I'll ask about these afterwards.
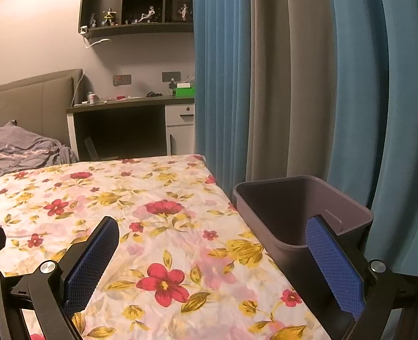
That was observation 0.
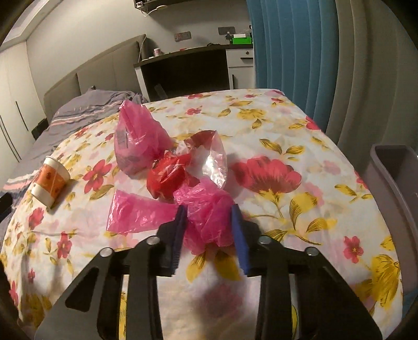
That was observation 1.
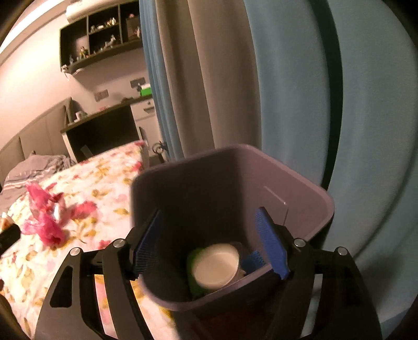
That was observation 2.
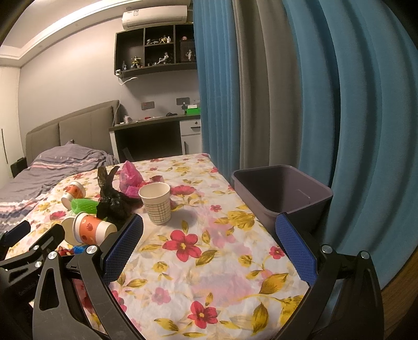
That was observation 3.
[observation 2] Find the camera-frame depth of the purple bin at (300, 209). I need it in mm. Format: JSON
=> {"answer_mm": 210}
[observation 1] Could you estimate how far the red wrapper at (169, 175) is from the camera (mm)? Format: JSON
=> {"answer_mm": 155}
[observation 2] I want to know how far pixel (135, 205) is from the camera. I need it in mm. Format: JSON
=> {"answer_mm": 201}
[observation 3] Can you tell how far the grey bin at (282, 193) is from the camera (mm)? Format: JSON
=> {"answer_mm": 545}
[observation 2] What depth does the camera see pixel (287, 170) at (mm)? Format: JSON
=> {"answer_mm": 227}
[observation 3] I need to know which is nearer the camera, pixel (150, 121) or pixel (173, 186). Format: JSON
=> {"answer": "pixel (173, 186)"}
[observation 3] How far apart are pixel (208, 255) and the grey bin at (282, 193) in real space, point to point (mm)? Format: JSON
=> {"answer_mm": 402}
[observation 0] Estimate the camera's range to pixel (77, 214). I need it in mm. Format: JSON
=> {"answer_mm": 440}
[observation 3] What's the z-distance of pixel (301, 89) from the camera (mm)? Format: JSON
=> {"answer_mm": 404}
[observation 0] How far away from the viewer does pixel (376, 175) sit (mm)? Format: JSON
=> {"answer_mm": 364}
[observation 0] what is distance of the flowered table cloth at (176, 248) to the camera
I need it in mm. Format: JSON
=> {"answer_mm": 364}
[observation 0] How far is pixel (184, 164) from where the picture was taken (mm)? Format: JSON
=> {"answer_mm": 748}
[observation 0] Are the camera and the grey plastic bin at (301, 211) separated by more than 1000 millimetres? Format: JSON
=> {"answer": false}
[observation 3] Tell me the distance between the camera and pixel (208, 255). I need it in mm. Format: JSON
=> {"answer_mm": 256}
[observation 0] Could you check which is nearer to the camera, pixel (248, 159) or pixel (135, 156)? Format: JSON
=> {"answer": "pixel (248, 159)"}
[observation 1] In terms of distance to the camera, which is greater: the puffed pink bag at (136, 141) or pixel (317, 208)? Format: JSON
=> {"answer": "puffed pink bag at (136, 141)"}
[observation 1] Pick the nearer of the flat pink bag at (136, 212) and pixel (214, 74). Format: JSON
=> {"answer": "flat pink bag at (136, 212)"}
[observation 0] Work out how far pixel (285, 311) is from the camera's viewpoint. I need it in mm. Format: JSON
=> {"answer_mm": 236}
